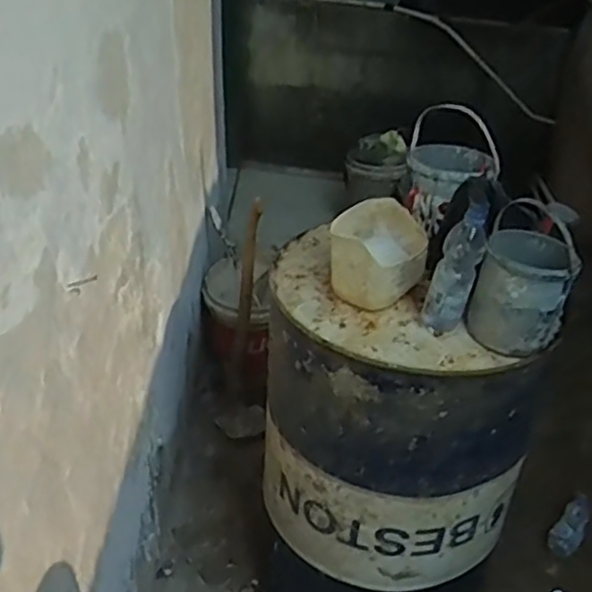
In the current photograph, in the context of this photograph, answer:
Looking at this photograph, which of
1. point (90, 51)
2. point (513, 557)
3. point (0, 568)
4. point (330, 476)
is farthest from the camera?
point (513, 557)

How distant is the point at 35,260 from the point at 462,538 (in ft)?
3.498

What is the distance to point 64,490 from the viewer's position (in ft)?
3.403

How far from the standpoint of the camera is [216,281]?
2.758 meters

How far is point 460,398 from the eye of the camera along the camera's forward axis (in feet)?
3.889

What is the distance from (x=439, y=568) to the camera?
1491 millimetres

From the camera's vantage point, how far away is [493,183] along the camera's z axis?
4.210 ft

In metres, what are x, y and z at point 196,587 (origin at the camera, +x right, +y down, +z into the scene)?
(-0.268, 0.789, 1.874)

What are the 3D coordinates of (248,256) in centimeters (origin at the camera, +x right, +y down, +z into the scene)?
(-15.0, -12.4, 221.7)

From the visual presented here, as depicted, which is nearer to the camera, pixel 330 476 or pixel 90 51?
pixel 90 51

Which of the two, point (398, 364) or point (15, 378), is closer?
point (15, 378)

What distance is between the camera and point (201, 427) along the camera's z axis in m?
2.374

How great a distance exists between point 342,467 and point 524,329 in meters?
0.433

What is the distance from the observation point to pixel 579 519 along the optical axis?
2133mm

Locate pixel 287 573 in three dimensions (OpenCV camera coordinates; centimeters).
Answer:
(-2.2, 76.7, 190.6)

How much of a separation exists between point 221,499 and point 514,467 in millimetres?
1087

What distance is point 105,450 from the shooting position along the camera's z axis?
4.087 feet

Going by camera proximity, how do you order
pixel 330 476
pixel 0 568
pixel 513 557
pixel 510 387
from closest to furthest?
1. pixel 0 568
2. pixel 510 387
3. pixel 330 476
4. pixel 513 557

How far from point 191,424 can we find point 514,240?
1383 millimetres

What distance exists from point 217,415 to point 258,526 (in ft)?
1.462

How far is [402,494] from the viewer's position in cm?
132.5

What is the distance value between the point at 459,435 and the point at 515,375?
0.149m
